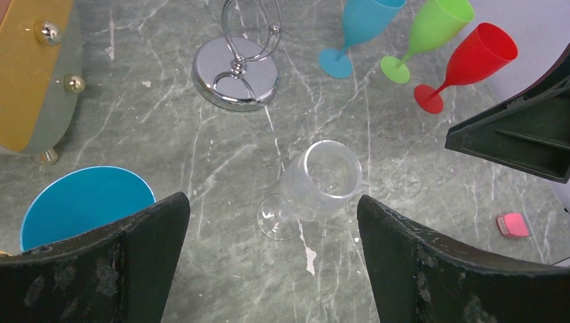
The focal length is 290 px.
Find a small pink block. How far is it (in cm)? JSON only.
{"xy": [511, 223], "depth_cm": 52.3}
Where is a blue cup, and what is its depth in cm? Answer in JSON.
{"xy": [101, 193], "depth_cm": 23.7}
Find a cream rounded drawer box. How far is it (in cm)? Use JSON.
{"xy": [42, 83], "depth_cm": 29.1}
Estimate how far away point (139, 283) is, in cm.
9.7
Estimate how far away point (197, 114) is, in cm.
44.7
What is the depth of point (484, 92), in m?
0.702
